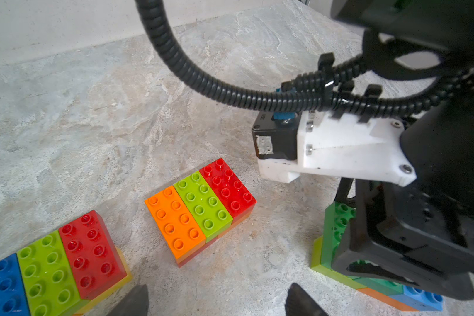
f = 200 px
If the image were flipped left-to-right, on which side of the lego block at (212, 217) would the green brick at (50, 286) be, right or left? Right.
After a horizontal flip of the image, would the lego block at (212, 217) sit on the left side of the green brick at (50, 286)? Yes.
